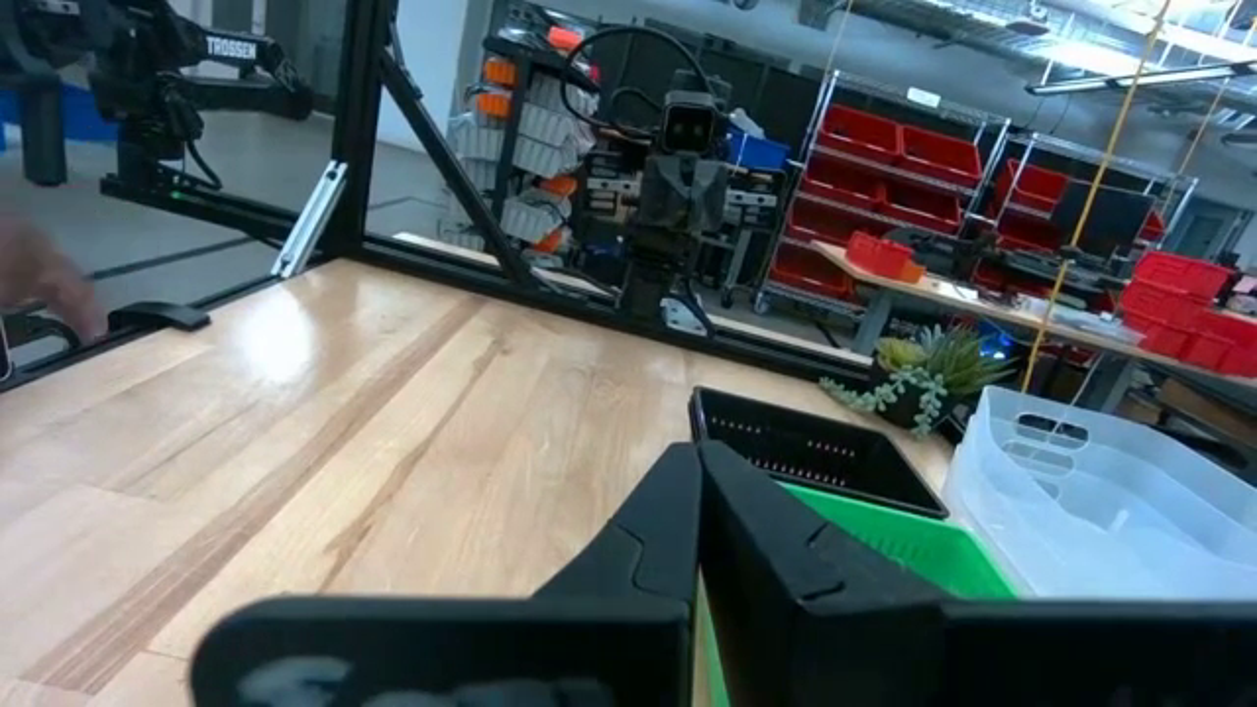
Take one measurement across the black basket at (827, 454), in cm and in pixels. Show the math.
Physical span ≈ 15.8 cm
Edge pixels: (691, 420), (921, 479)
Apparent span = √((921 − 691)² + (479 − 420)²) = 237 px
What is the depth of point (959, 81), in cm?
422.8
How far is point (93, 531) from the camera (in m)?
0.288
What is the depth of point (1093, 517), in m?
0.457
